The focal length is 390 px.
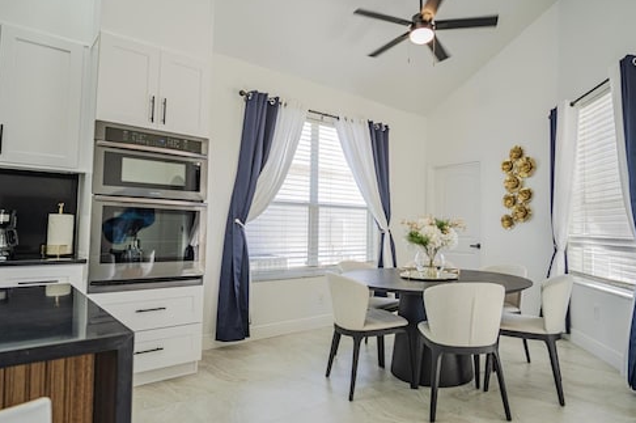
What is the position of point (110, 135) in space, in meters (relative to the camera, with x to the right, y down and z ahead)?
(-1.40, -0.52, 2.82)

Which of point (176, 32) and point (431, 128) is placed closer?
point (176, 32)

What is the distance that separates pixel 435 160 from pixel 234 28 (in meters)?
3.21

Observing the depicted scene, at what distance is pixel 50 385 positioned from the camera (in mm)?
981

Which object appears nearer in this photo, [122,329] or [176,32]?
[122,329]

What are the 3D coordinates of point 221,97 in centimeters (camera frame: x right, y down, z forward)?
(-91, -110, 390)

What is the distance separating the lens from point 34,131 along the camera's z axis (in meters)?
2.87

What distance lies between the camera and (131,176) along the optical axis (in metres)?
2.89

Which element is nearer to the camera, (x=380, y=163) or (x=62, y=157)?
(x=62, y=157)

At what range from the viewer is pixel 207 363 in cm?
332

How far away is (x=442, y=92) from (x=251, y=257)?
3401mm

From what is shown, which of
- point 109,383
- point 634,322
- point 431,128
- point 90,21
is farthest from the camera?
point 431,128

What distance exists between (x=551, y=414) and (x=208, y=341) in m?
2.84

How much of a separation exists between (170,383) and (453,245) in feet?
7.74

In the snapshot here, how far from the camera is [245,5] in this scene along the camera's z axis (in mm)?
3526

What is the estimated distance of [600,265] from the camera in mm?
3396

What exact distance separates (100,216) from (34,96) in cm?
96

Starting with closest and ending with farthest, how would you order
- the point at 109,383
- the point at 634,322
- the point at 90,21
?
the point at 109,383, the point at 634,322, the point at 90,21

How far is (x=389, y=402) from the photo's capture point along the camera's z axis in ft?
8.25

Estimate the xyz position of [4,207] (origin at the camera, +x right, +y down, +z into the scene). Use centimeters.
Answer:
(-219, -2, 297)

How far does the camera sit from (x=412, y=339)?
2.84m

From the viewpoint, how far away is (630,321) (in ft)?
9.22

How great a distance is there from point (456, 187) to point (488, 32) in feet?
6.37
